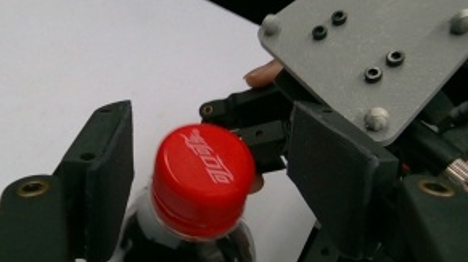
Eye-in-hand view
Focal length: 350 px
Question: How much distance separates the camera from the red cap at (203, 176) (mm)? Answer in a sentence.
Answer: The range from the camera to the red cap at (203, 176) is 100 mm.

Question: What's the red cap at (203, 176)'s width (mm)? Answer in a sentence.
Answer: Edge to edge, the red cap at (203, 176) spans 28 mm.

